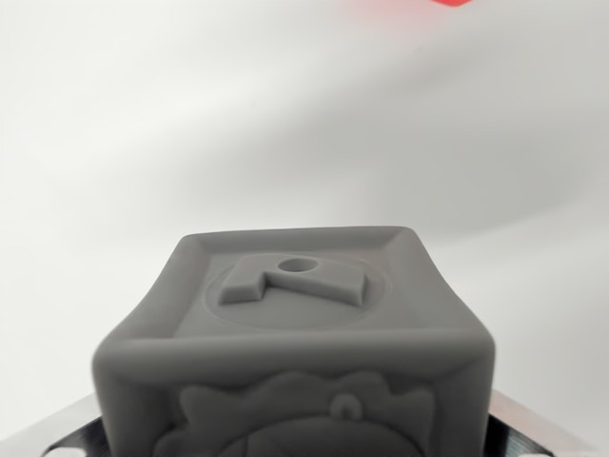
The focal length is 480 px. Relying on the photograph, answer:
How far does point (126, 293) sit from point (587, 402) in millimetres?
233

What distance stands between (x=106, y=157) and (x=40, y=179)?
3.1cm

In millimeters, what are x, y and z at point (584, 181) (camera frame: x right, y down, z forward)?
(118, -21, 210)

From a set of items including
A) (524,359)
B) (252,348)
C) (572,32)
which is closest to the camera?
(252,348)

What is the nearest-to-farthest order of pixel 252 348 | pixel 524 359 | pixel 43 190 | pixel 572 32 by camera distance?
1. pixel 252 348
2. pixel 572 32
3. pixel 43 190
4. pixel 524 359

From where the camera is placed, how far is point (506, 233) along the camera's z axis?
0.22m

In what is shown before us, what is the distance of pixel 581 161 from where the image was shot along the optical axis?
0.21 meters

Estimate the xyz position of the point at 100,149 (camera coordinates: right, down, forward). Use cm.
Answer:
(-9.0, -3.4, 20.7)

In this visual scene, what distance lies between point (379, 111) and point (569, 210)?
96 millimetres

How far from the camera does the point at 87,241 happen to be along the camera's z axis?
22.0cm

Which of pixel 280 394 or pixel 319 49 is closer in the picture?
pixel 280 394

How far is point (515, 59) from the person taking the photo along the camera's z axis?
7.70 inches

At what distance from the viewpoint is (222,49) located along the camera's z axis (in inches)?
7.68

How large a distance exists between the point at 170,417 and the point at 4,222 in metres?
0.19

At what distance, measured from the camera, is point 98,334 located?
0.23 m

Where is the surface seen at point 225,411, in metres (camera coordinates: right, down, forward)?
(-0.012, 0.026, 0.070)

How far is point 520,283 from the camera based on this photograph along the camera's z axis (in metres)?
0.23

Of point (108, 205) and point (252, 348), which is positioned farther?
point (108, 205)

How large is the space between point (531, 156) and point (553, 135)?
0.01 meters

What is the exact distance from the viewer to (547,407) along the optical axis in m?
0.24

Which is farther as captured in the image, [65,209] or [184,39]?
[65,209]

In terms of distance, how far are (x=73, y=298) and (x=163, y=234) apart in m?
0.06

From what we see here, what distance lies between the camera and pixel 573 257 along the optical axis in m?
0.22
